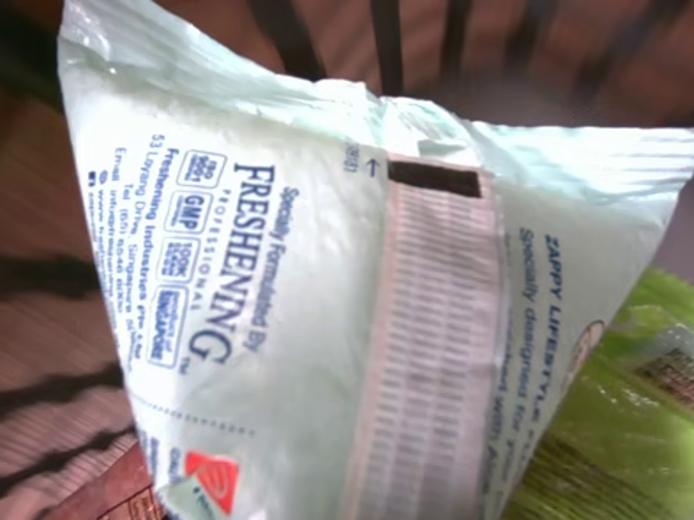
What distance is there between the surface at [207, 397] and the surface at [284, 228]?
0.03 metres

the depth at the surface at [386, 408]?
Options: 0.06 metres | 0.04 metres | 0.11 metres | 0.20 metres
0.06 metres

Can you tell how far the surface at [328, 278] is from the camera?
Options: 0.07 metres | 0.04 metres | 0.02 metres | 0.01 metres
0.07 metres

